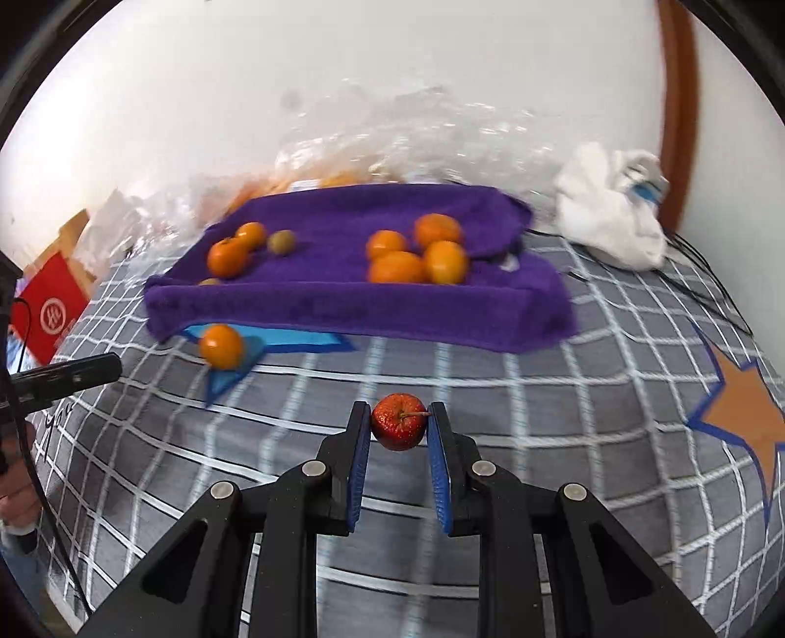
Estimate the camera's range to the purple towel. 7.5 inches.
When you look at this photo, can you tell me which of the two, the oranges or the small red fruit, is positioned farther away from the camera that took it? The oranges.
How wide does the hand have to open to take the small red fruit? 0.8 inches.
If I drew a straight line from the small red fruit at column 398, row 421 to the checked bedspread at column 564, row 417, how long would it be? 4.0 inches.
